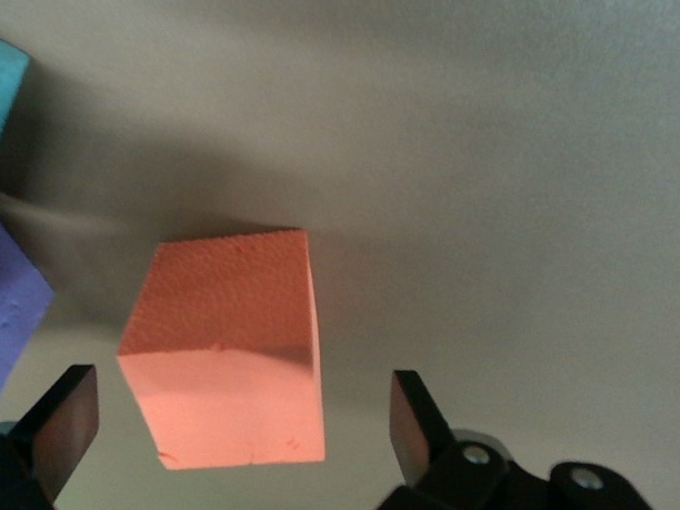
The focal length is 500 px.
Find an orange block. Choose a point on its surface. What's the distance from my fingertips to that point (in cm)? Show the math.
Where the fingertips would meet: pixel (244, 394), depth ≈ 16.4 cm
Orange block: pixel (218, 362), depth ≈ 15.2 cm
Ahead = object depth - fingertip depth = 15.2 - 16.4 = -1.2 cm
Right of the fingertips ≈ -0.7 cm
Down from the fingertips ≈ -1.5 cm
Total distance = sqrt(ahead^2 + right^2 + down^2) = sqrt((-1.2)^2 + (-0.7)^2 + (-1.5)^2) = 2.0 cm
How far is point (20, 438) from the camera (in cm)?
11.3
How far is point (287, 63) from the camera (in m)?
0.161
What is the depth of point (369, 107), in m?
0.168
